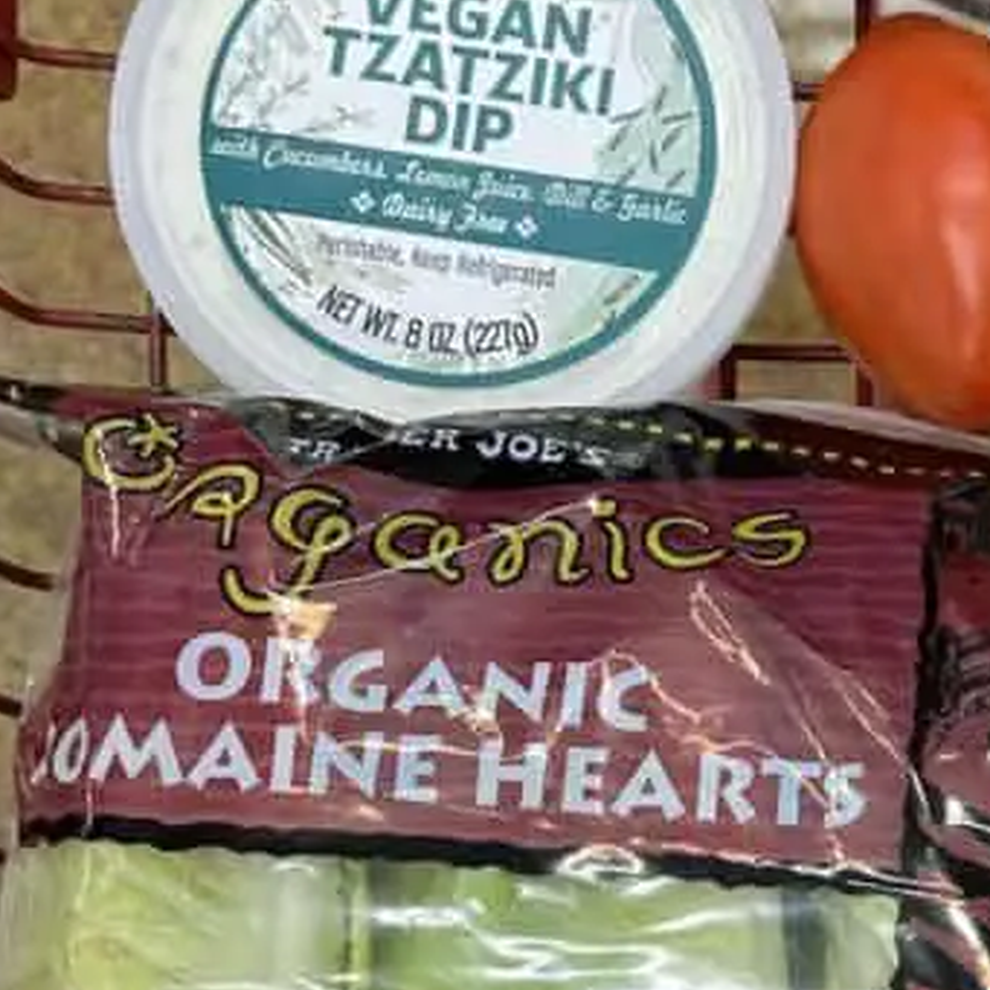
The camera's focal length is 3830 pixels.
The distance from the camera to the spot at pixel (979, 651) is 62 cm.
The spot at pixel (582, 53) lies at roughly 66 cm from the camera.
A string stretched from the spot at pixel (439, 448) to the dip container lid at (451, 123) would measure 7 cm.
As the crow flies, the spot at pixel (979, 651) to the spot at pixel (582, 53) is 13 cm.
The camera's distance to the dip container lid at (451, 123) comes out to 66 cm.
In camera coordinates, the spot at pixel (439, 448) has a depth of 63 cm.
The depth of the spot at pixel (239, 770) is 60 cm.
